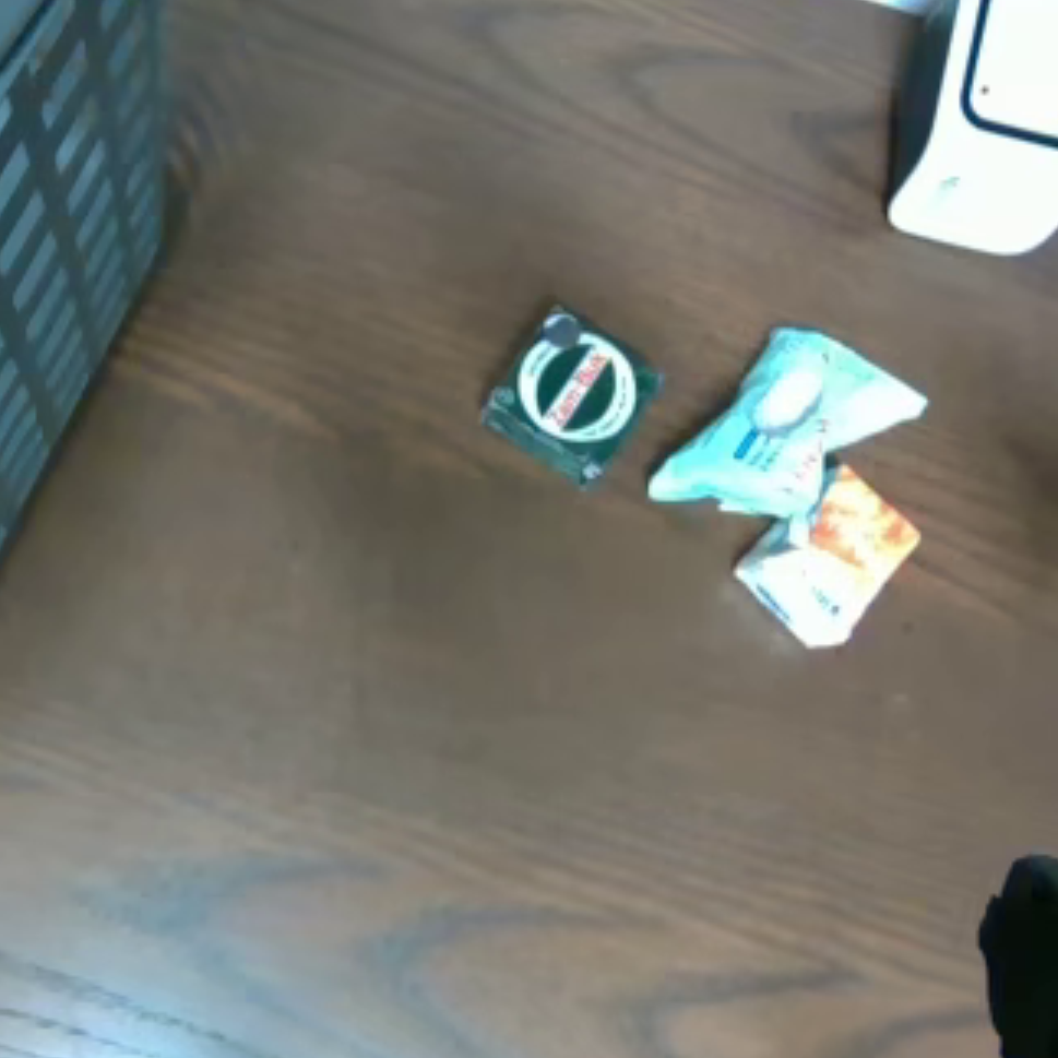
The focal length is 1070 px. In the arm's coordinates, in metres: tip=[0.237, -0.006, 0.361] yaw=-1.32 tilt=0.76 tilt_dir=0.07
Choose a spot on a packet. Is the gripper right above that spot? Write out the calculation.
Packet: at (823, 397)
Spot straight below the gripper: (309, 873)
Gap right in the picture ≈ 0.225 m
Gap up in the picture ≈ 0.214 m
Picture right, in the arm's axes = (cos(yaw), sin(yaw)) = (cos(-1.32), sin(-1.32)) = (0.248, -0.969)
Picture up, in the arm's axes = (-sin(yaw), cos(yaw)) = (0.969, 0.248)
Move = gap right · picture right + gap up · picture up = 0.225 · (0.248, -0.969) + 0.214 · (0.969, 0.248) = (0.263, -0.165) m
Target = tip + move = (0.237, -0.006) + (0.263, -0.165) = (0.500, -0.171) m
Length of the move = √(0.263² + (-0.165)²) = 0.310 m
Lined up (within 0.02 m)? 0.310 ≥ 0.02, so no
